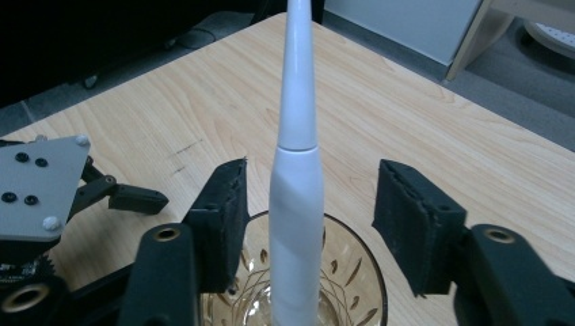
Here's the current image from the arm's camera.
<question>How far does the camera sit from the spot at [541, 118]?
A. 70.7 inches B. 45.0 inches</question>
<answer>B.</answer>
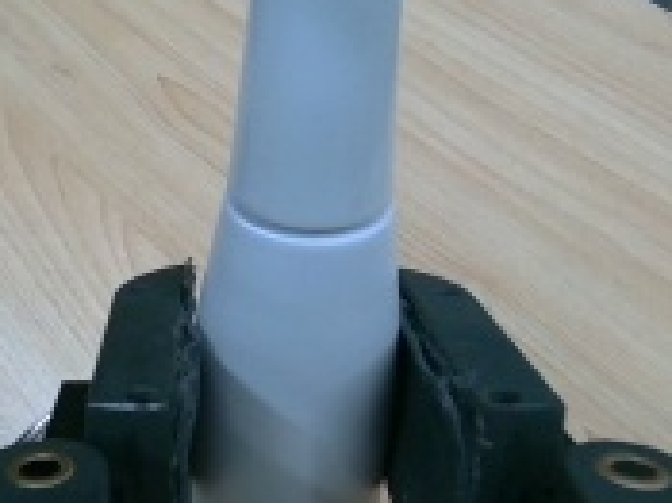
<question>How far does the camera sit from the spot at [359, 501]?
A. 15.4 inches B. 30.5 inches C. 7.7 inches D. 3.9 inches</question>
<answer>D.</answer>
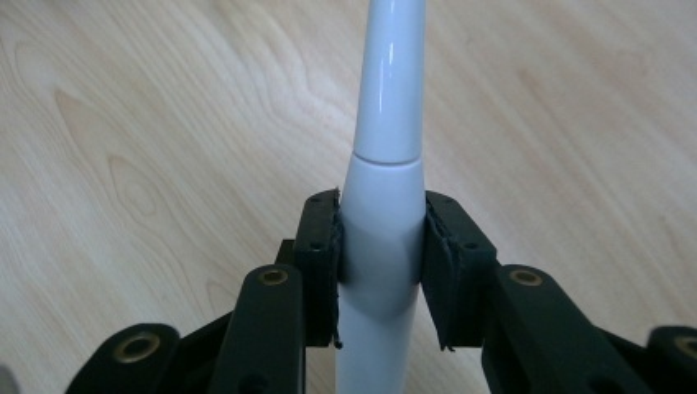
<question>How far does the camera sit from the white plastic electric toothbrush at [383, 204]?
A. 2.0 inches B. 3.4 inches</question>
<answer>B.</answer>
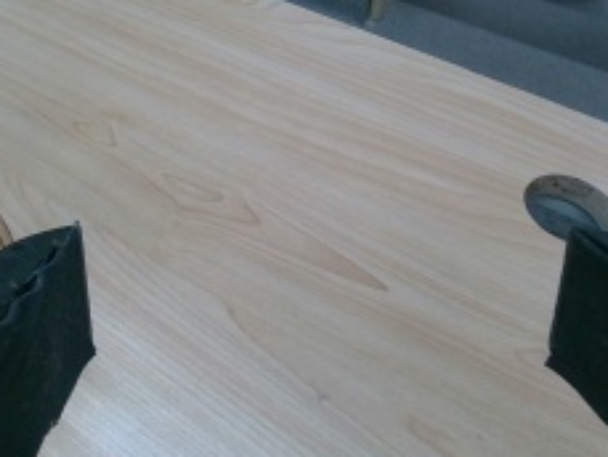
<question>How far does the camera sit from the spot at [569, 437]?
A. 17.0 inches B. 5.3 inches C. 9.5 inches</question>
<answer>C.</answer>
